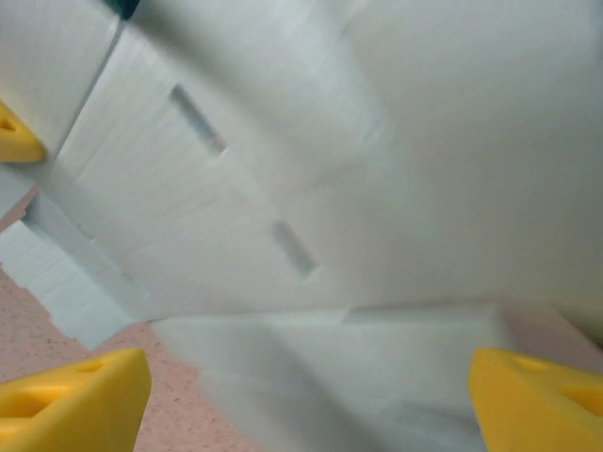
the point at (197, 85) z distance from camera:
91mm.
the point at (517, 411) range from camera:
67mm.
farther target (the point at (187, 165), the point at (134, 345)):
The point at (134, 345).
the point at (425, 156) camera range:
75mm.
